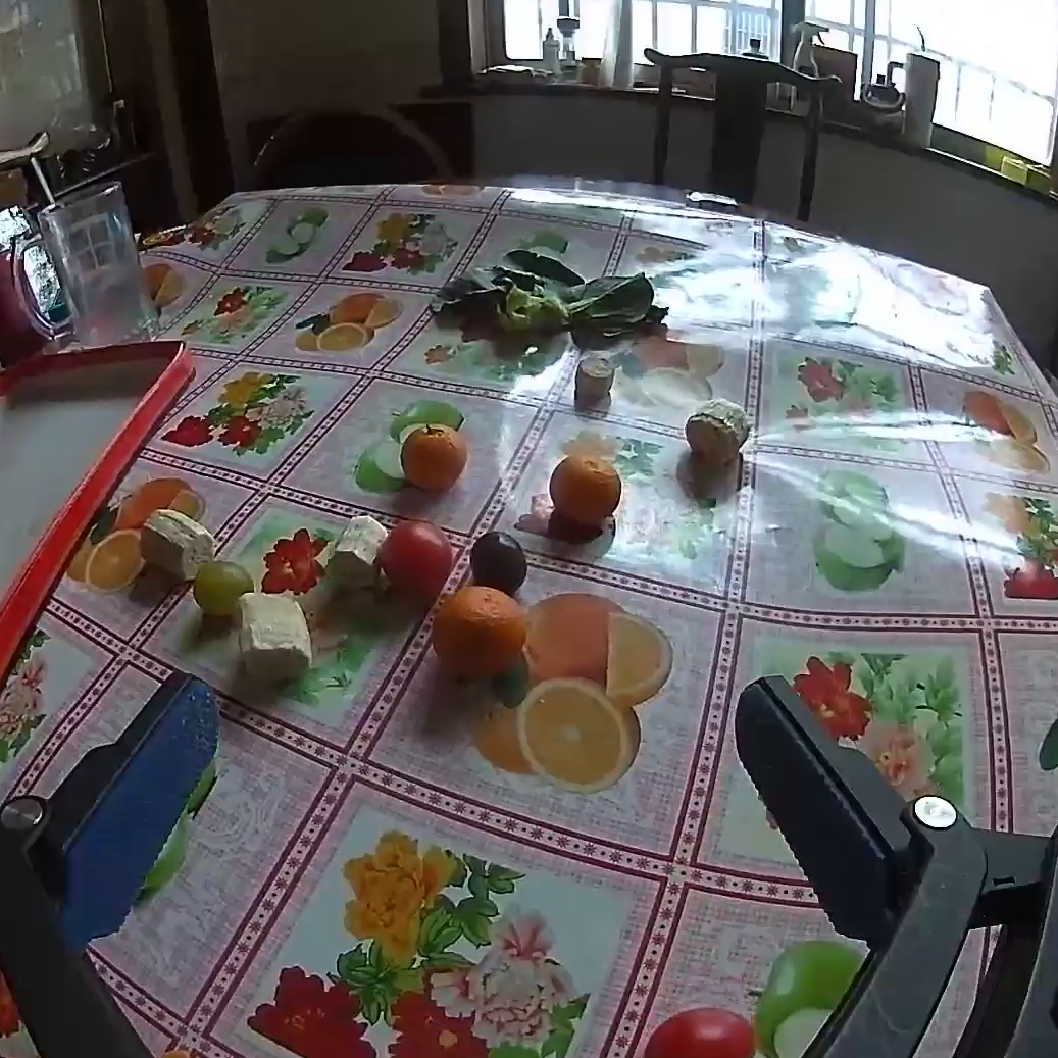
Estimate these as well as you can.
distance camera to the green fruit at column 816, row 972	14 cm
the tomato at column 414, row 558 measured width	3 cm
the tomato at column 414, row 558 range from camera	27 cm
